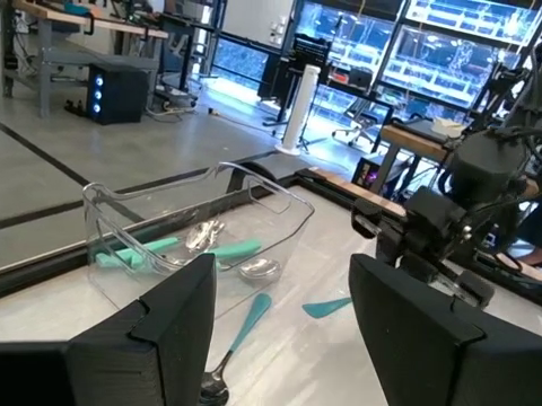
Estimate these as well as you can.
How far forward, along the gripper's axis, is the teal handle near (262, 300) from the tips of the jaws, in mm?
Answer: 297
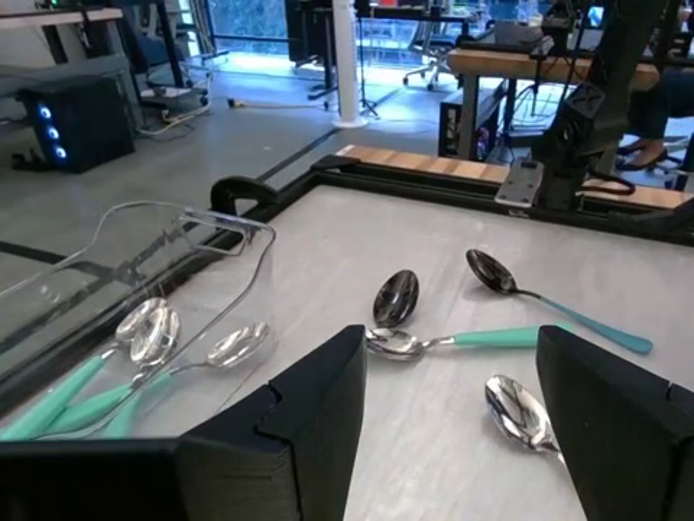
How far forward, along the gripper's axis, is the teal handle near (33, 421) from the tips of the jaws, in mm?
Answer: 169
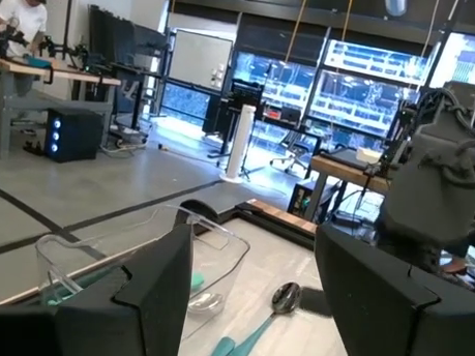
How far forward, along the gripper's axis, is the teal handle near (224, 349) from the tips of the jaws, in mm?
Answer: 236
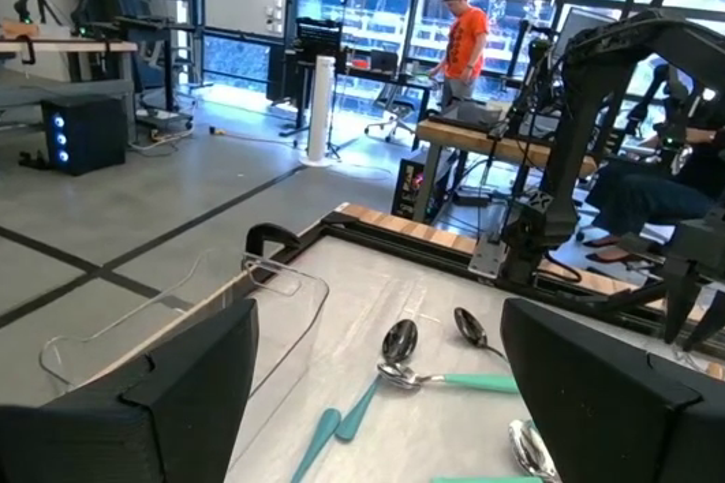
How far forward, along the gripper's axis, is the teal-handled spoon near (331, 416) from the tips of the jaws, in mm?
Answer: 284
